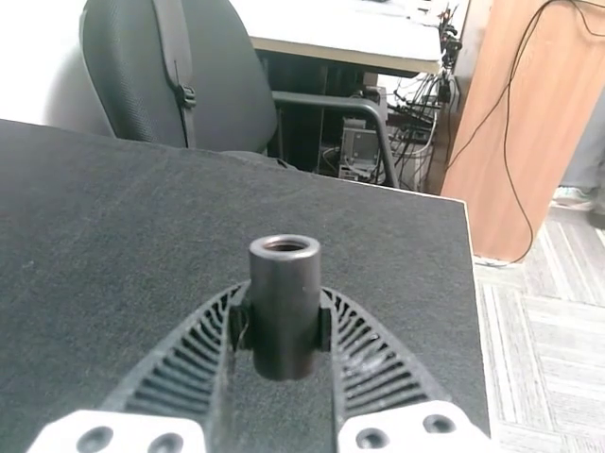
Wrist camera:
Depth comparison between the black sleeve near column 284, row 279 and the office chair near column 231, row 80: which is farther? office chair
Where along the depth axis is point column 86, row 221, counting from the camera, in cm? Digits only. 32.9
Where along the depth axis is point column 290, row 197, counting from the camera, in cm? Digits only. 37.2
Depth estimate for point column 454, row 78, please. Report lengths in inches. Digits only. 46.9
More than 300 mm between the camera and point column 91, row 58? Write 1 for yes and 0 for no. 1
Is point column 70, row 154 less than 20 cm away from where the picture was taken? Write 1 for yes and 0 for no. 0
